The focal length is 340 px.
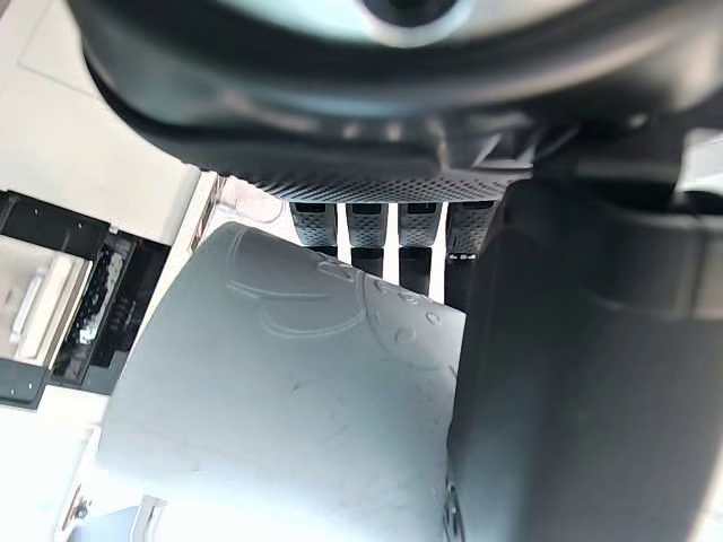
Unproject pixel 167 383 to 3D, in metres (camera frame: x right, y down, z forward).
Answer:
(-0.044, 0.020, 0.071)

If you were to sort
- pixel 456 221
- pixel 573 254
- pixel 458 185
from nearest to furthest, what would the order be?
pixel 573 254 → pixel 458 185 → pixel 456 221

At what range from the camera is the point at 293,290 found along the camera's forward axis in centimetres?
8.4

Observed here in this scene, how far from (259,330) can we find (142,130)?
0.143 feet

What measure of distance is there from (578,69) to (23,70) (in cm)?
162.6

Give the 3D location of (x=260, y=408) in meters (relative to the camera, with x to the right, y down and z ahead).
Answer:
(-0.025, 0.026, 0.073)

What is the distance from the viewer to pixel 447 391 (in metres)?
0.081

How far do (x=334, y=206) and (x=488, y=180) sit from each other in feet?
0.205

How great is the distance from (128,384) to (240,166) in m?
0.051

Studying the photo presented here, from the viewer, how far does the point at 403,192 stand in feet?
0.252

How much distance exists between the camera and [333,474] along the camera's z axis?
7.2 cm

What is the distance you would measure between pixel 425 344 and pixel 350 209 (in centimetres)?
5.6

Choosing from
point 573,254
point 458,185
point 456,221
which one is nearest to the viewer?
point 573,254

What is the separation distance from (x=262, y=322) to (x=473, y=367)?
48 millimetres

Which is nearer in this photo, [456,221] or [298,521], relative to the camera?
[298,521]

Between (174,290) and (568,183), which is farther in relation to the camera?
(174,290)

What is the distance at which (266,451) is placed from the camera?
0.072 m

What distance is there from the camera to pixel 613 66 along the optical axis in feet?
0.139

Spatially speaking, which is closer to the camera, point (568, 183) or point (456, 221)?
point (568, 183)

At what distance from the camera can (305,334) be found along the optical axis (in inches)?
3.12

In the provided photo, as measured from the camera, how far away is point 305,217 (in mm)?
114

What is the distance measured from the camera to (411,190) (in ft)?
0.245

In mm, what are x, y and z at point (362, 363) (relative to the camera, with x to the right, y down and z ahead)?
(-3, 17, 79)
